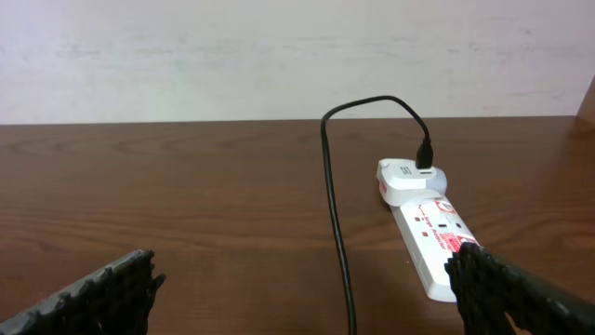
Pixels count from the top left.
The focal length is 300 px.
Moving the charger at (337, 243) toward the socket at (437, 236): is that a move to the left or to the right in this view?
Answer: Right
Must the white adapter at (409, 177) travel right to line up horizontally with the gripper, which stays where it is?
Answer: No
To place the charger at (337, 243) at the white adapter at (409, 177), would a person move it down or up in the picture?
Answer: Up
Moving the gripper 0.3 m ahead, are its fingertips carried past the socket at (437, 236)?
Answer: Yes
